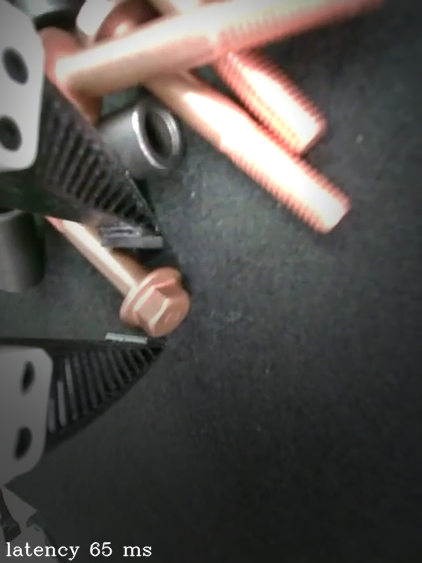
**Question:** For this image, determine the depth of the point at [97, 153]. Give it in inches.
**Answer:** 3.7 inches

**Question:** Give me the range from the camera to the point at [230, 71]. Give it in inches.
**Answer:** 3.9 inches

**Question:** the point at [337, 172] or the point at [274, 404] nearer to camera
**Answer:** the point at [337, 172]

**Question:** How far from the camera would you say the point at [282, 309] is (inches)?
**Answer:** 4.4 inches

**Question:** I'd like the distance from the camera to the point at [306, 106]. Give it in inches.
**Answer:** 3.8 inches

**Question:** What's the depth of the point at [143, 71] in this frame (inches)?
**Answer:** 4.0 inches

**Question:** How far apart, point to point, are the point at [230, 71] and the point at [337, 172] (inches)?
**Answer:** 1.4 inches

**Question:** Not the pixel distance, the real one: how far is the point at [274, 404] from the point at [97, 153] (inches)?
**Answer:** 3.3 inches

